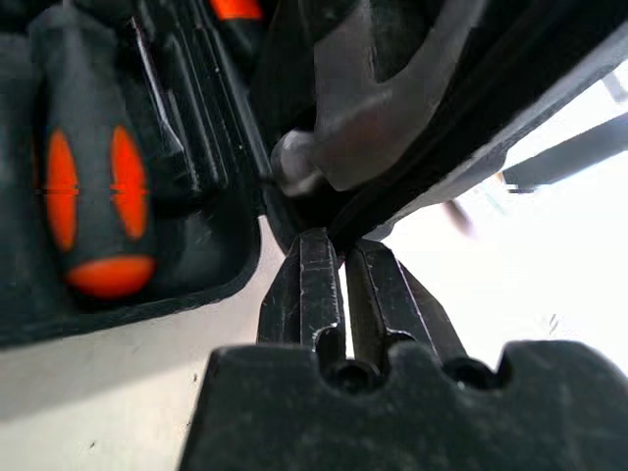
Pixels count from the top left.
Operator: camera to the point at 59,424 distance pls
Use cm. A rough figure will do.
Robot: The point at 59,424 is at a depth of 11 centimeters.
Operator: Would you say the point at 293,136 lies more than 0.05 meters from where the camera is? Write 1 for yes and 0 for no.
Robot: 1
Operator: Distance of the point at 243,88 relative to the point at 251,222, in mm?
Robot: The straight-line distance between the point at 251,222 and the point at 243,88 is 54 millimeters.
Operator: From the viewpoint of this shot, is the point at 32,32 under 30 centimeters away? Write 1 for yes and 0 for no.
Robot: 1
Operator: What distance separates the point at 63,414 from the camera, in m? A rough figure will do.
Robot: The point at 63,414 lies at roughly 0.12 meters from the camera.
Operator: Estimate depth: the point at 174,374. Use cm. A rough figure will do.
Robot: The estimated depth of the point at 174,374 from the camera is 14 centimeters.
